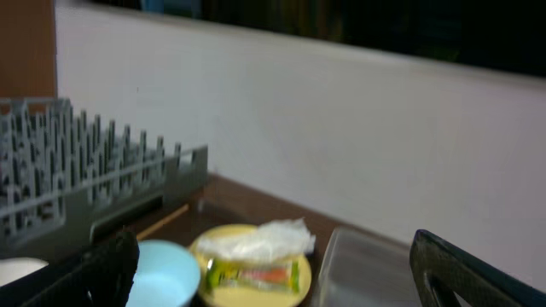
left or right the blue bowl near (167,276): Left.
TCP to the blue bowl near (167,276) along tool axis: 194mm.
